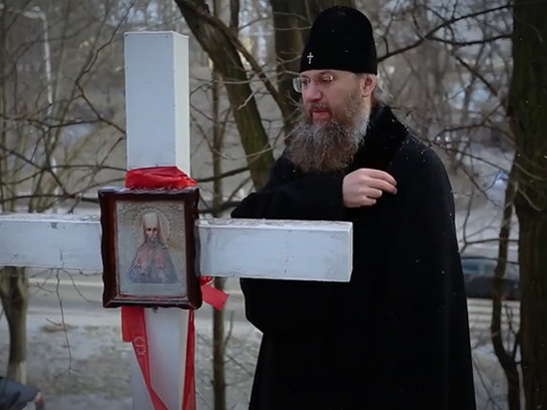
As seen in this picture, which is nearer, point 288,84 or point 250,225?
point 250,225

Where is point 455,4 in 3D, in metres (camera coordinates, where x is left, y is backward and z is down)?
(-1.18, -4.44, -1.30)

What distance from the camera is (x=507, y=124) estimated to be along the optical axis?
14.8 ft

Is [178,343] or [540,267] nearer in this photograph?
[178,343]

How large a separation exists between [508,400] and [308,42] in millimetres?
4042

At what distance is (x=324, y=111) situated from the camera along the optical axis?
159cm

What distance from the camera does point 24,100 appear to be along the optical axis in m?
6.10

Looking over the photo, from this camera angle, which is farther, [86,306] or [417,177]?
[86,306]

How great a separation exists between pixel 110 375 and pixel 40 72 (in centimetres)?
291

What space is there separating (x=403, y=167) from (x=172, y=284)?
0.63 meters

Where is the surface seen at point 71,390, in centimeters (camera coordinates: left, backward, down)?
(191, -642, 176)

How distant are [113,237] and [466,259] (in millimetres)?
6149

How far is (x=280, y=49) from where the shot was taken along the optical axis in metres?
4.35

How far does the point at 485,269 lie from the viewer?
698 cm

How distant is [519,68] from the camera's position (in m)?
4.00

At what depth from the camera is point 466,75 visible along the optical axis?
17.2 ft

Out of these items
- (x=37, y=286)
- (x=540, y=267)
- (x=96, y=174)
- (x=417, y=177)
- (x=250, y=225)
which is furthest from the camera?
(x=37, y=286)

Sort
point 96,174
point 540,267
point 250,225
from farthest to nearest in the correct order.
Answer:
point 96,174 > point 540,267 > point 250,225

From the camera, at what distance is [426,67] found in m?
5.38

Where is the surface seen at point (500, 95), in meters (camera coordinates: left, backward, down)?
(-1.55, -4.69, -0.75)

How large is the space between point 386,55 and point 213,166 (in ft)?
6.66

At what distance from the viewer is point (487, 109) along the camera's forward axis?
4859mm

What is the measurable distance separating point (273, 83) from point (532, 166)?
5.73 feet
